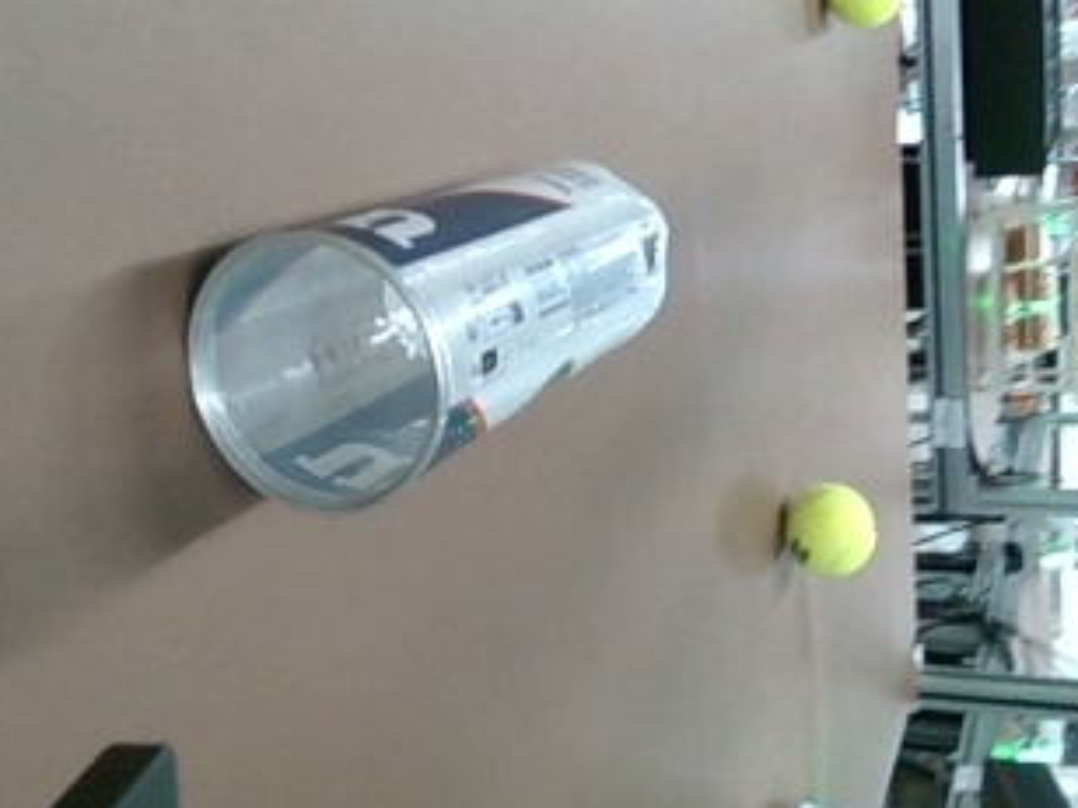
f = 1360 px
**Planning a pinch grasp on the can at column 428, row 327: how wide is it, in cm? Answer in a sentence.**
The width across the can at column 428, row 327 works out to 7.5 cm.

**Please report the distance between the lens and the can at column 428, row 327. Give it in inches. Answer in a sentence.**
The can at column 428, row 327 is at a depth of 13.9 in.

